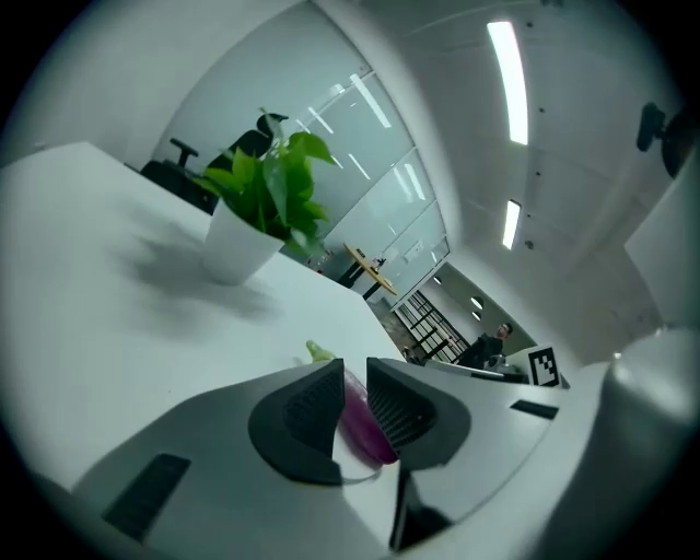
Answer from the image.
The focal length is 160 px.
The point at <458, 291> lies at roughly 4008mm from the camera.
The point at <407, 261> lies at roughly 3383mm from the camera.
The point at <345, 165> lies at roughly 1709mm from the camera.
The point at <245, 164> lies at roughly 120mm from the camera.
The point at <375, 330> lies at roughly 489mm from the camera.
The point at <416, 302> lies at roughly 4316mm from the camera.
